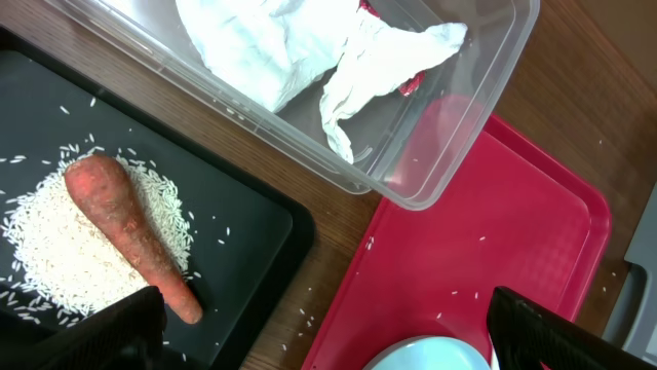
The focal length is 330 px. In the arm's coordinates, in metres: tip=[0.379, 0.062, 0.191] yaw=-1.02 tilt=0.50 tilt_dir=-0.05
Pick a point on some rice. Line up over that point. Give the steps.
Rice: pixel (80, 273)
Spot straight below the gripper: (258, 213)
Gap right in the picture ≈ -0.133 m
Gap up in the picture ≈ -0.040 m
Picture right, in the arm's axes = (cos(yaw), sin(yaw)) = (cos(-1.02), sin(-1.02)) = (0.523, -0.852)
Picture up, in the arm's axes = (-sin(yaw), cos(yaw)) = (0.852, 0.523)
Move = gap right × picture right + gap up × picture up = -0.133 × (0.523, -0.852) + (-0.040) × (0.852, 0.523) = (-0.104, 0.092) m
Target = tip + move = (0.379, 0.062) + (-0.104, 0.092) = (0.275, 0.154) m
Distance to move = √((-0.104)² + 0.092²) = 0.139 m
Lined up already (within 0.02 m)? 0.139 ≥ 0.02, so no
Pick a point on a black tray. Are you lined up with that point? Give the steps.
Black tray: pixel (247, 267)
Spot straight below the gripper: (258, 213)
Gap right in the picture ≈ -0.009 m
Gap up in the picture ≈ -0.046 m
Picture right, in the arm's axes = (cos(yaw), sin(yaw)) = (cos(-1.02), sin(-1.02)) = (0.523, -0.852)
Picture up, in the arm's axes = (-sin(yaw), cos(yaw)) = (0.852, 0.523)
Move = gap right × picture right + gap up × picture up = -0.009 × (0.523, -0.852) + (-0.046) × (0.852, 0.523) = (-0.044, -0.016) m
Target = tip + move = (0.379, 0.062) + (-0.044, -0.016) = (0.335, 0.046) m
Distance to move = √((-0.044)² + (-0.016)²) = 0.047 m
Lined up (within 0.02 m)? 0.047 ≥ 0.02, so no
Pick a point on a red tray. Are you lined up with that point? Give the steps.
Red tray: pixel (511, 231)
Spot straight below the gripper: (258, 213)
Gap right in the picture ≈ 0.278 m
Gap up in the picture ≈ -0.029 m
Picture right, in the arm's axes = (cos(yaw), sin(yaw)) = (cos(-1.02), sin(-1.02)) = (0.523, -0.852)
Picture up, in the arm's axes = (-sin(yaw), cos(yaw)) = (0.852, 0.523)
Move = gap right × picture right + gap up × picture up = 0.278 × (0.523, -0.852) + (-0.029) × (0.852, 0.523) = (0.121, -0.252) m
Target = tip + move = (0.379, 0.062) + (0.121, -0.252) = (0.500, -0.190) m
Distance to move = √(0.121² + (-0.252)²) = 0.280 m
Lined up (within 0.02 m)? 0.280 ≥ 0.02, so no
